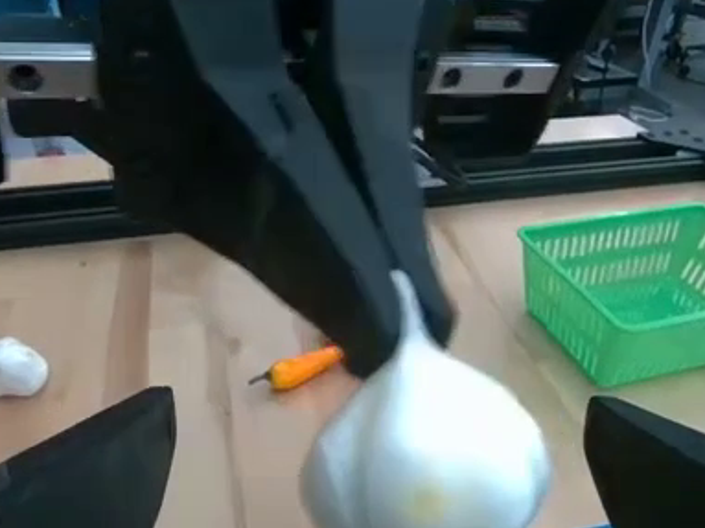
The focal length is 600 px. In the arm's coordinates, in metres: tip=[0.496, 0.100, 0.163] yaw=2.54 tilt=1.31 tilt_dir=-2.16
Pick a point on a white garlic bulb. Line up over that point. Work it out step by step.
White garlic bulb: pixel (427, 459)
Spot straight below the gripper: (386, 413)
Offset right in the picture ≈ 0.003 m
Offset up in the picture ≈ -0.026 m
Picture right, in the arm's axes = (cos(yaw), sin(yaw)) = (cos(2.54), sin(2.54)) = (-0.824, 0.566)
Picture up, in the arm's axes = (-sin(yaw), cos(yaw)) = (-0.566, -0.824)
Move = offset right × picture right + offset up × picture up = 0.003 × (-0.824, 0.566) + (-0.026) × (-0.566, -0.824) = (0.012, 0.023) m
New position = tip + move = (0.496, 0.100) + (0.012, 0.023) = (0.508, 0.123) m
Length of the move = √(0.012² + 0.023²) = 0.026 m
Already lined up (within 0.02 m)? 0.026 ≥ 0.02, so no
